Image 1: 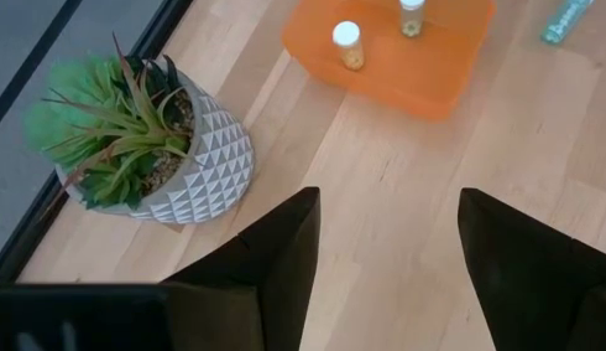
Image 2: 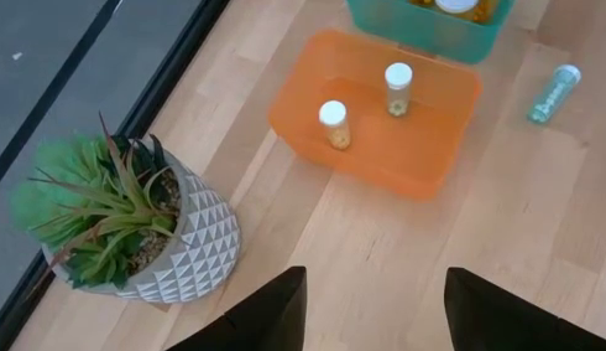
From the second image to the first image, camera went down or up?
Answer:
Down
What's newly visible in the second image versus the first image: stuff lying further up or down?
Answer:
Up
